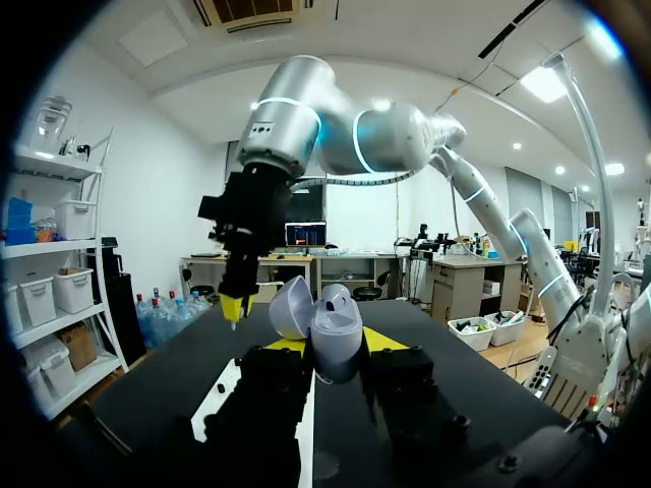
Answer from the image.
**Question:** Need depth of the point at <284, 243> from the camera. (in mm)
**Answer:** 2799

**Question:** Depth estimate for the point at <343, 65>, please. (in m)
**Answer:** 1.389

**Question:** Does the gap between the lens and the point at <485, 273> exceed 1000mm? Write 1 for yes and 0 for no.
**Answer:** 1

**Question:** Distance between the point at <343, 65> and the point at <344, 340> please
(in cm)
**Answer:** 211.5

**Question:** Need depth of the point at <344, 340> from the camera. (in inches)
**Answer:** 3.5

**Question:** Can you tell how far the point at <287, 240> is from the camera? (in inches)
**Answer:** 110.5

